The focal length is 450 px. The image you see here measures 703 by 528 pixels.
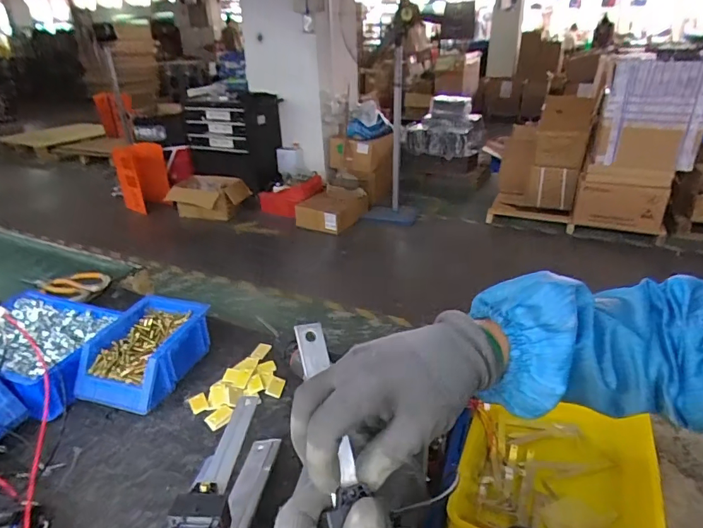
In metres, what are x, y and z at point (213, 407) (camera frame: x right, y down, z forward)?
(-0.167, 0.174, 0.545)

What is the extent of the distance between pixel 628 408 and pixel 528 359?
13.0 cm

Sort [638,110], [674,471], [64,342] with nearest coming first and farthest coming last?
[64,342], [674,471], [638,110]

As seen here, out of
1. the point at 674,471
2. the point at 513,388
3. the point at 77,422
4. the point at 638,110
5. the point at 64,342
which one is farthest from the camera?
the point at 638,110

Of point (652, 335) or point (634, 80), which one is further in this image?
point (634, 80)

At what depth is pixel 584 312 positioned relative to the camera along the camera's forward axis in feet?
1.089

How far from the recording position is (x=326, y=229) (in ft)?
9.737

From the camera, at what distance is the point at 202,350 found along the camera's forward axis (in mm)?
602

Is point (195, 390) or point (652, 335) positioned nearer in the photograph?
point (652, 335)

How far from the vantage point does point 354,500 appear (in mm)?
278

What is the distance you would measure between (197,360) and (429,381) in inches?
16.01

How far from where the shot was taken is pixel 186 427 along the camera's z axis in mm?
518

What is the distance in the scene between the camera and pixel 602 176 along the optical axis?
2.449 metres

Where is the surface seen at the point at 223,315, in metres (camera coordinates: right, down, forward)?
(-0.573, 0.231, 2.019)

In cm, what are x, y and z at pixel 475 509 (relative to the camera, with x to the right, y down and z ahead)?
(32.6, 64.4, 118.3)

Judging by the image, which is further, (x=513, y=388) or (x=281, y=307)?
(x=281, y=307)

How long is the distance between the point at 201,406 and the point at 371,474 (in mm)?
327

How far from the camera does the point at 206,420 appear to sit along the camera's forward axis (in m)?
0.524

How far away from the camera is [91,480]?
459mm

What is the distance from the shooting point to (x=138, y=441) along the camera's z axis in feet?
1.662

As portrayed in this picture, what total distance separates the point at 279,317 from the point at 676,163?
2.203 metres

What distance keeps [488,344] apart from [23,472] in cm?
50.4

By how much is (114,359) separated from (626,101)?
2.626 meters
